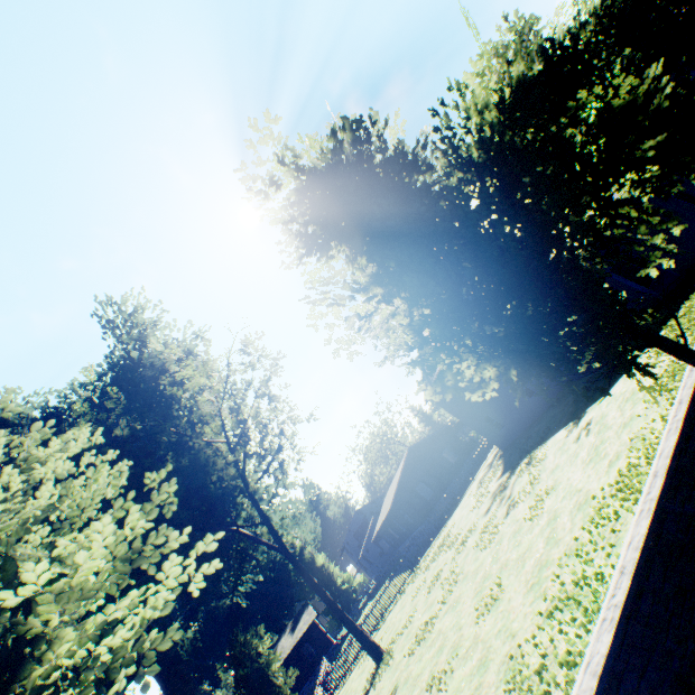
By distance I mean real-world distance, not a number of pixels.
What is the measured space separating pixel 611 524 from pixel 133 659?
8.20 m

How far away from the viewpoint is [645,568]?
172 inches

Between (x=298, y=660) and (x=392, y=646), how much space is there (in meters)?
33.4

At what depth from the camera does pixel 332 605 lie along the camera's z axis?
19.4 metres

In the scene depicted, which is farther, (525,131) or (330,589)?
(330,589)

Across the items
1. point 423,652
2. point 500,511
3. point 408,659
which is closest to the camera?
point 423,652

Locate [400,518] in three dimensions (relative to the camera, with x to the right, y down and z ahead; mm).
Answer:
(5936, 19113, 40486)

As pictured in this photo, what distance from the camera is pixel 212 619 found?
172ft

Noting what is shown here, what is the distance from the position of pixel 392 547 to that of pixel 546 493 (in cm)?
4735

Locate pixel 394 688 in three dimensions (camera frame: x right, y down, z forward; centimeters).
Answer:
(168, 1240, 1318)

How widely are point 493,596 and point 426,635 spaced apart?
553 cm

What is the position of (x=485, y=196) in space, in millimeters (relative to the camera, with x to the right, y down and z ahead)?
(1456, -1596, 3789)

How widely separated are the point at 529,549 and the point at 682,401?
6424 mm

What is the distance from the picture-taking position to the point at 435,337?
4.57 meters

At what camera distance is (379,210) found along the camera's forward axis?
13.3ft

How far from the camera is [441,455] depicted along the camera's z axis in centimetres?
4002

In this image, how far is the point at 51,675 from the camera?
1.75 metres

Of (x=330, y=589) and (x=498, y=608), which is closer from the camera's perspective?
(x=498, y=608)

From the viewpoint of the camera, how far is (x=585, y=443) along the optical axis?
1166 centimetres

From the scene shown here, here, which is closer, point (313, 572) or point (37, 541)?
point (37, 541)

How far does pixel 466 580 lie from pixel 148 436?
2215cm

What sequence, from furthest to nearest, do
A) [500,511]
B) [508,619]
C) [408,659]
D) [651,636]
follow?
[500,511] → [408,659] → [508,619] → [651,636]

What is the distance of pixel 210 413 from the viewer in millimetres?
19617
